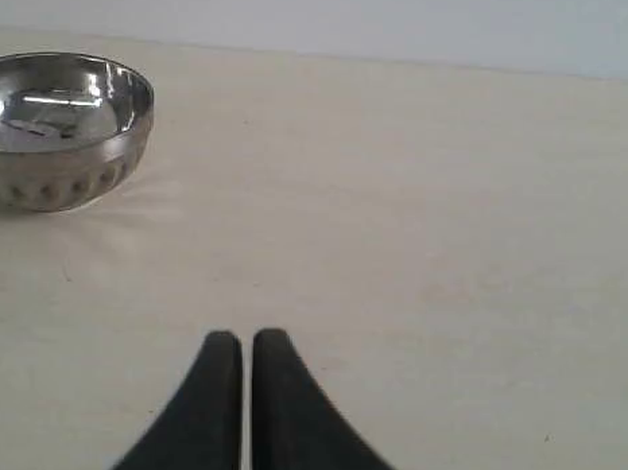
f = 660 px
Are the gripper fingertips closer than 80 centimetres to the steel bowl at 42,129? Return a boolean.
True
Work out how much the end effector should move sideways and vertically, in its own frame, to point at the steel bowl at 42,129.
14.2 centimetres left, 4.4 centimetres down
